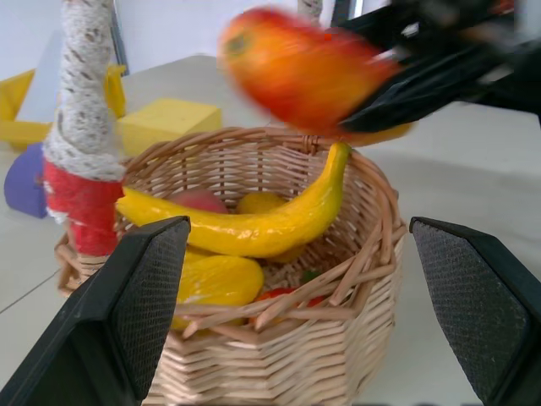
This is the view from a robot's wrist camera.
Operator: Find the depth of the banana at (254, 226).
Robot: Approximately 22.7 centimetres.
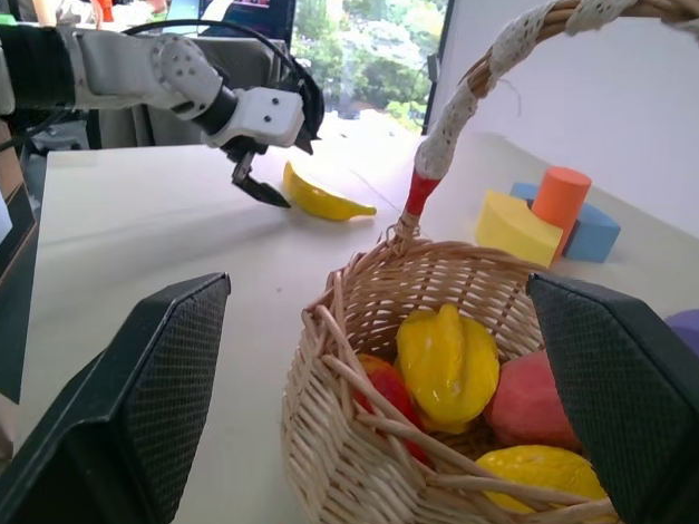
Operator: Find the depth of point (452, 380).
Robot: Approximately 24.6 centimetres.
